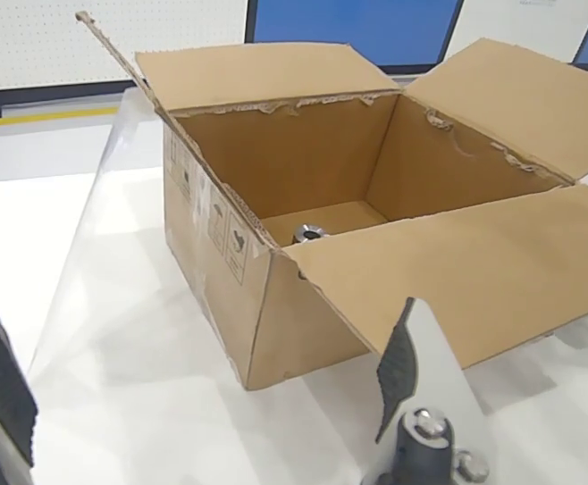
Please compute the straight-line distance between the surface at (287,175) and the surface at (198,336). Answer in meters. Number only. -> 0.230
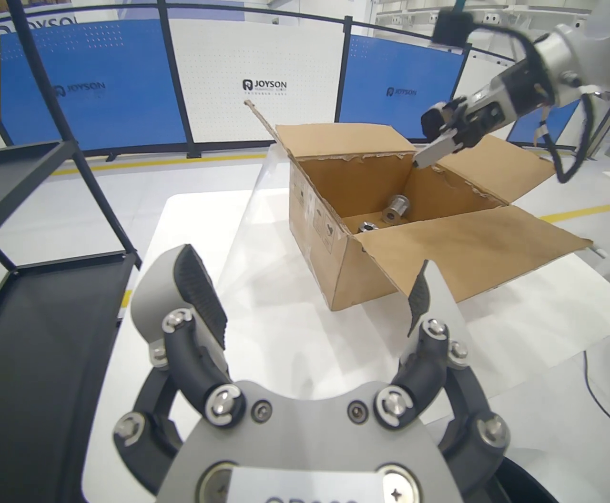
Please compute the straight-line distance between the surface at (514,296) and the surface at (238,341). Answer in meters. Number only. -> 0.513
